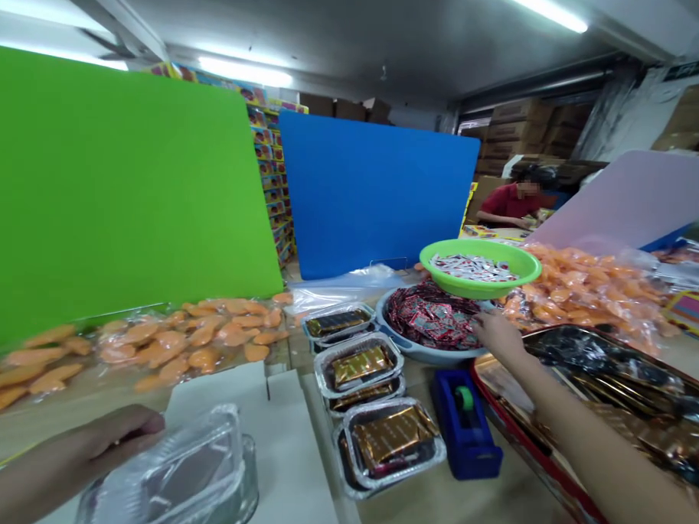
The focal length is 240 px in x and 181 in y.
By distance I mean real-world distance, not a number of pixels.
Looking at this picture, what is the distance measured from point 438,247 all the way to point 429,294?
22.4cm

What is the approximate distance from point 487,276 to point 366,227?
42.2 centimetres

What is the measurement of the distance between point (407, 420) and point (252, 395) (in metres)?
0.250

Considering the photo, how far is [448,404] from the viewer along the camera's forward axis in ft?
1.171

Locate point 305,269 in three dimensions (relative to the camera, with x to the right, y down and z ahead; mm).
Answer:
(-137, 33, 827)

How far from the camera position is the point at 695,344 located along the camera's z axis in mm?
527

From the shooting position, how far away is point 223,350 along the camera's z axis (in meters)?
0.547

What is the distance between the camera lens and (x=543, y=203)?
189.8 centimetres

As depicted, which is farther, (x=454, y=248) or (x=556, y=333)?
(x=454, y=248)

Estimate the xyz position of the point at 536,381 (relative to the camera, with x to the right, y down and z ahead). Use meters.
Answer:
(0.239, 0.204, 0.273)

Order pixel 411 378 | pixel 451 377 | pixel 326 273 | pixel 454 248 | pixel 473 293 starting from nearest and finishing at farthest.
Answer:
pixel 451 377 < pixel 411 378 < pixel 473 293 < pixel 454 248 < pixel 326 273

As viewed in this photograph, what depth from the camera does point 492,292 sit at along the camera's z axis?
545mm

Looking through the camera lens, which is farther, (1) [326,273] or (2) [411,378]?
(1) [326,273]

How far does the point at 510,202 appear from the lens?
169.9 cm

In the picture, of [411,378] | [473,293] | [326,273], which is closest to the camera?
[411,378]

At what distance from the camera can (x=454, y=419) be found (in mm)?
339

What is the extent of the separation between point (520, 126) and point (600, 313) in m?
3.439

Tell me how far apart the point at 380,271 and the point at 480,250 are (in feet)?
1.187

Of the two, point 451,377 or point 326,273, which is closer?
point 451,377

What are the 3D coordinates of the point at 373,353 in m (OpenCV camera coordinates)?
(0.043, 0.202, 0.406)

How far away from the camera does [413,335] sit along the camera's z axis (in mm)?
492

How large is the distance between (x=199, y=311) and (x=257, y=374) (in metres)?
0.277

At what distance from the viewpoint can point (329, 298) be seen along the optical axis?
0.706m
